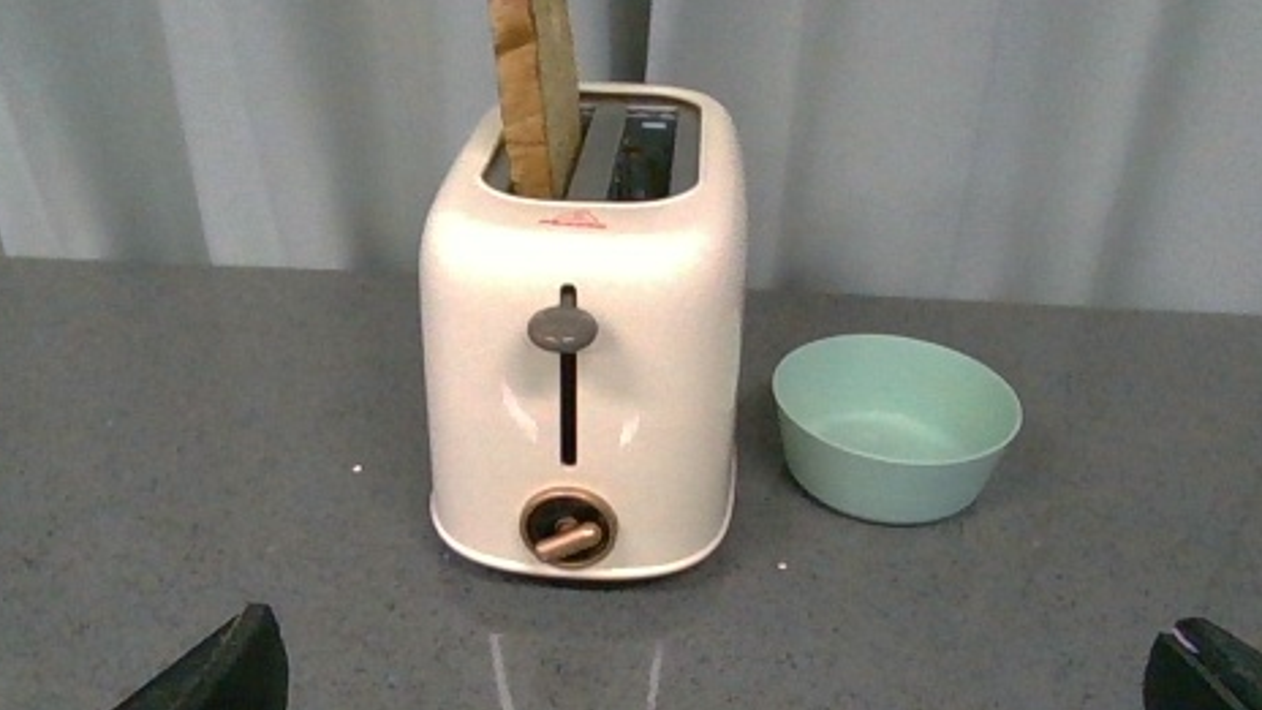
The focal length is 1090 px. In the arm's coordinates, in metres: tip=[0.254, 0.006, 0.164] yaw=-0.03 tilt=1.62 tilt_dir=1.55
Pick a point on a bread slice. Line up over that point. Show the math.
Bread slice: pixel (537, 66)
Going straight down, the gripper lands: below the image
Error right in the image ~ -0.039 m
Error up in the image ~ 0.357 m
Image right, in the arm's axes = (cos(yaw), sin(yaw)) = (cos(-0.03), sin(-0.03)) = (1.000, -0.030)
Image up, in the arm's axes = (-sin(yaw), cos(yaw)) = (0.030, 1.000)
Move = error right * image right + error up * image up = -0.039 * (1.000, -0.030) + 0.357 * (0.030, 1.000) = (-0.028, 0.358) m
Target = tip + move = (0.254, 0.006) + (-0.028, 0.358) = (0.226, 0.364) m
Length of the move = sqrt((-0.028)**2 + 0.358**2) = 0.359 m
Already lined up (within 0.02 m)? 0.359 >= 0.02, so no
